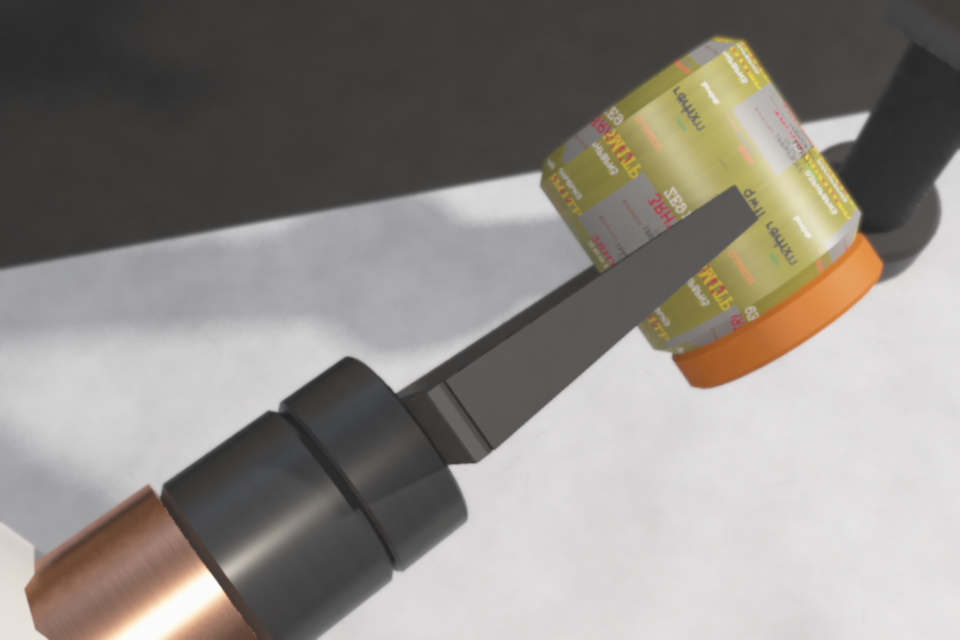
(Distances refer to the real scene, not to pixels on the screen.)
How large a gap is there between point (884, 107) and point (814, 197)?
0.697ft

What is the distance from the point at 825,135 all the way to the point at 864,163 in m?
0.111

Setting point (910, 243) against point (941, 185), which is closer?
point (910, 243)

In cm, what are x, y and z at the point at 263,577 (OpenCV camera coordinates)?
(-5.8, 6.9, 29.8)

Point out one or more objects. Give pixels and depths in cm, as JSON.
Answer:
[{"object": "jar", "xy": [688, 164], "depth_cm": 34.0}]

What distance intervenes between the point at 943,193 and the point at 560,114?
3.219ft

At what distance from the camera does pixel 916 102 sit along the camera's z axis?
19.87 inches

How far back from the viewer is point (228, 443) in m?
0.322

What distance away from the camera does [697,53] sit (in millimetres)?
349

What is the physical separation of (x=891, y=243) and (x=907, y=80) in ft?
0.399

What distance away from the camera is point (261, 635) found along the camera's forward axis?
30.2 cm

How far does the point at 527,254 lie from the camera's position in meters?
0.639

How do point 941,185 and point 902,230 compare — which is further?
point 941,185

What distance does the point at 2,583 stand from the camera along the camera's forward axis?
294 mm

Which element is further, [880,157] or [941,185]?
[941,185]

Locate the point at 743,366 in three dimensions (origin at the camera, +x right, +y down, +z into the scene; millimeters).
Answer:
(84, 15, 354)

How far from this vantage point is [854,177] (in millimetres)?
578

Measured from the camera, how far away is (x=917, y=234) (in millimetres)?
603
